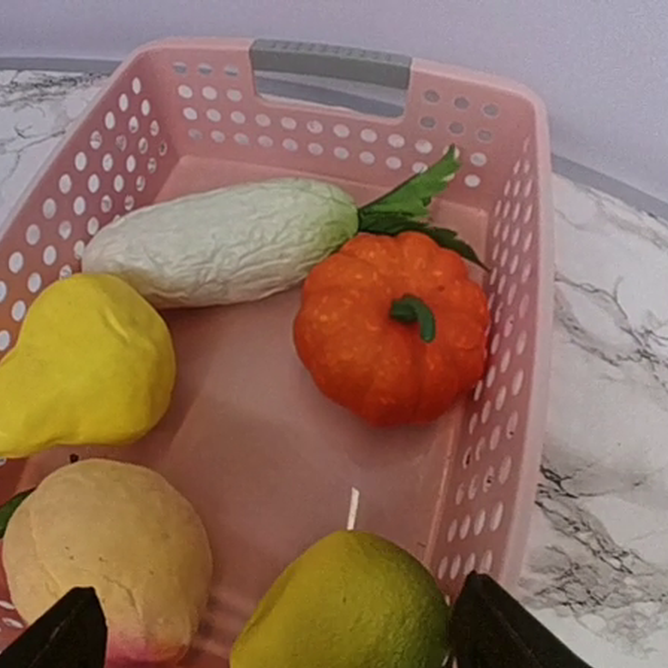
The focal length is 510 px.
<question>If you average the pixel positions of the yellow-green fruit at (348, 626) and the white radish at (221, 239), is the result to the right or left of the yellow-green fruit at (348, 626)?</question>
<answer>Left</answer>
<question>Suppose you tipped the photo onto its side so its top edge faced right. Which of the yellow-green fruit at (348, 626) or the white radish at (221, 239) would sit nearer the right edge?</question>
<answer>The white radish</answer>
<question>In image coordinates where y increases downward, which object has the bigger y value: the white radish at (221, 239) or the yellow-green fruit at (348, 626)?</question>
<answer>The yellow-green fruit</answer>
<question>Would a hand coming straight in from the right edge of the frame pass the white radish at (221, 239)'s horizontal position before reaching the yellow-green fruit at (348, 626)'s?</question>
<answer>No</answer>
